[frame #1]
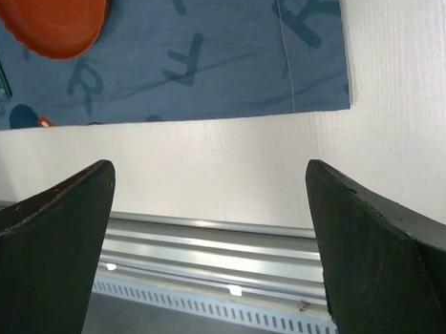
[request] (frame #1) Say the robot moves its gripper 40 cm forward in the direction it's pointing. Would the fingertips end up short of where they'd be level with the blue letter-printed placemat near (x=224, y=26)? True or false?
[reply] false
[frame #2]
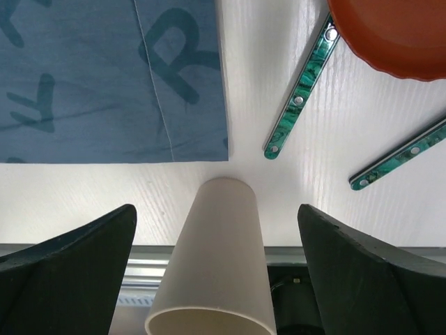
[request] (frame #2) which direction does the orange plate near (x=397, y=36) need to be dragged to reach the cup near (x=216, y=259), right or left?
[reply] left
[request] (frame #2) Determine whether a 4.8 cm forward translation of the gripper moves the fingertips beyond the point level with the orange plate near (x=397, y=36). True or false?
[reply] false
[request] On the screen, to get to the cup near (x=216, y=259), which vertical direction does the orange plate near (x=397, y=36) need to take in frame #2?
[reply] down
